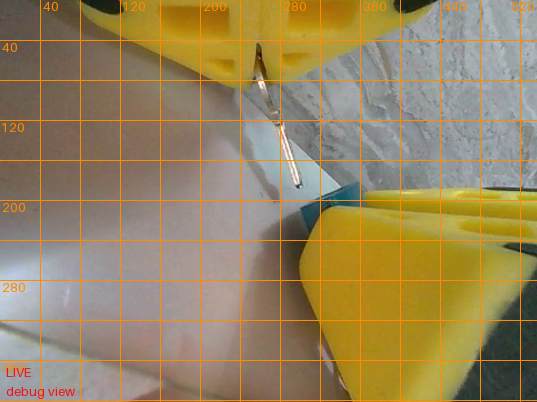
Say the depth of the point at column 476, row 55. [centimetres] About 19.5cm.
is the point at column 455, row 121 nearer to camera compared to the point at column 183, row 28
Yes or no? No.
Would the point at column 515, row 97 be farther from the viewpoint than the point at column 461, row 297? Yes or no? Yes.
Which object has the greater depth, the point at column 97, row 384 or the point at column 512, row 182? The point at column 512, row 182.
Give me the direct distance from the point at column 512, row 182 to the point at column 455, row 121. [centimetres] About 6.0cm.
